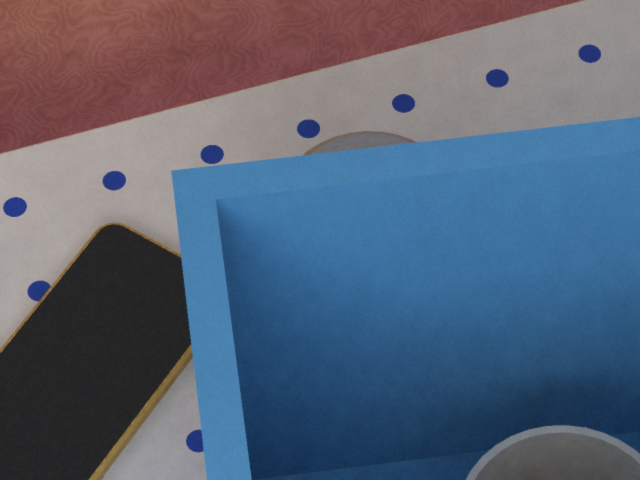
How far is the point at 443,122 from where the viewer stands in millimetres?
1021

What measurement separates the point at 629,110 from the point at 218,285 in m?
0.362

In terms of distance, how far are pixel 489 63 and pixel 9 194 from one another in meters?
0.235

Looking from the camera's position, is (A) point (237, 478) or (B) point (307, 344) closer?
(A) point (237, 478)

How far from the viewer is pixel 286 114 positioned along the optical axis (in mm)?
1024

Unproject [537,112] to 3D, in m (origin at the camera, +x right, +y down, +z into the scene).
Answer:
(0.102, -0.060, 1.024)

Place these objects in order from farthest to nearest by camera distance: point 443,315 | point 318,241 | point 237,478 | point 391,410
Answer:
1. point 391,410
2. point 443,315
3. point 318,241
4. point 237,478

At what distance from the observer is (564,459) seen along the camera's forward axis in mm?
832

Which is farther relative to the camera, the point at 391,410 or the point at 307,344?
the point at 391,410

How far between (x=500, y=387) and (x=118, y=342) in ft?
0.578

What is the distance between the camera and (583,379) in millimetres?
883

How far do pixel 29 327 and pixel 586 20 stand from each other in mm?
310

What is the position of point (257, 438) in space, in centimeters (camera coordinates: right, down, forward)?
(-2.5, 8.1, 88.9)

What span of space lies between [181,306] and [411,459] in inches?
4.87

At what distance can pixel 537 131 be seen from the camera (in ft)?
2.461

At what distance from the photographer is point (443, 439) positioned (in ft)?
2.993

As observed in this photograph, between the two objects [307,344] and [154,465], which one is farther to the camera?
[154,465]

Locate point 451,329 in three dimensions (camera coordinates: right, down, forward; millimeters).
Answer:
(50, 34, 834)

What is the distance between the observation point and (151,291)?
96.4 centimetres

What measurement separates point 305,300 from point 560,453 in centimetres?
11.6

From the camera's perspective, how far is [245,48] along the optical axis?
1232 millimetres

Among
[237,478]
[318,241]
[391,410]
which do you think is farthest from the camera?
[391,410]

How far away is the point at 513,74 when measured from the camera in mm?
1036
